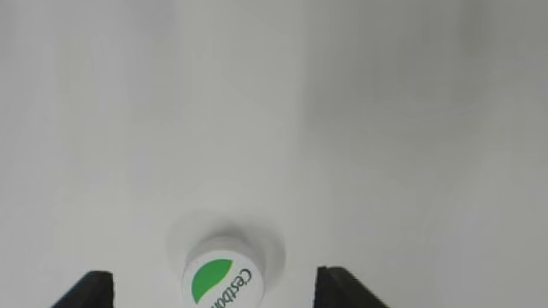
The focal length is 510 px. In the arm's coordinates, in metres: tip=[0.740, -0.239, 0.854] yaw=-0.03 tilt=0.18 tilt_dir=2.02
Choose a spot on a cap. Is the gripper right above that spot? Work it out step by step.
Cap: at (223, 279)
Where the gripper would land: (230, 198)
Gap right in the image ≈ -0.001 m
Gap up in the image ≈ -0.027 m
Image right, in the arm's axes = (cos(yaw), sin(yaw)) = (cos(-0.03), sin(-0.03)) = (1.000, -0.030)
Image up, in the arm's axes = (-sin(yaw), cos(yaw)) = (0.030, 1.000)
Move = gap right * image right + gap up * image up = -0.001 * (1.000, -0.030) + (-0.027) * (0.030, 1.000) = (-0.002, -0.027) m
New position = tip + move = (0.740, -0.239) + (-0.002, -0.027) = (0.738, -0.266) m
Length of the move = sqrt((-0.002)^2 + (-0.027)^2) = 0.027 m
Lined up (within 0.02 m)? 0.027 >= 0.02, so no
